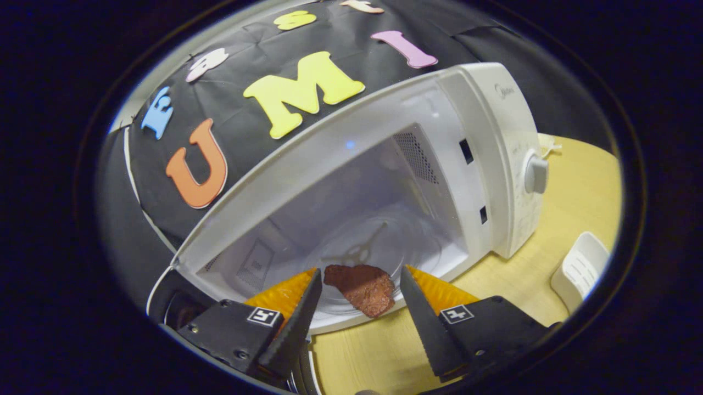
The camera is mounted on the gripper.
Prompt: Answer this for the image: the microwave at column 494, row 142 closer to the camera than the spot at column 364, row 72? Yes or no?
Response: yes

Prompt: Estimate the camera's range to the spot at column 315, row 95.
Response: 47.6 cm

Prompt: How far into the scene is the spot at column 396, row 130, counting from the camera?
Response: 9.9 cm

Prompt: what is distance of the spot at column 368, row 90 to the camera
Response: 48.5 cm

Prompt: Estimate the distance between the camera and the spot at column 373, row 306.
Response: 18.3 cm

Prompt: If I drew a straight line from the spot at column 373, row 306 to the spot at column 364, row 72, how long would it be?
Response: 73.1 cm

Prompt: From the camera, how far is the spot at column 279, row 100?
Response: 46.2 cm

